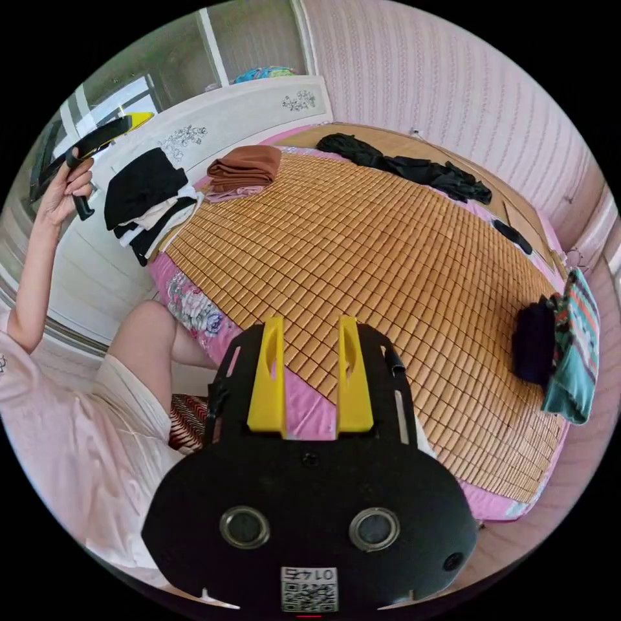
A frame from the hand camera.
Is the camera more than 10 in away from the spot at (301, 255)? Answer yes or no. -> yes
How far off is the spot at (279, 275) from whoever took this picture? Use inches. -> 18.2 in
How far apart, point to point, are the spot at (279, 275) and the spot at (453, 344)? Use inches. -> 18.4 in
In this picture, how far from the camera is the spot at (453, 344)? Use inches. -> 13.5 in
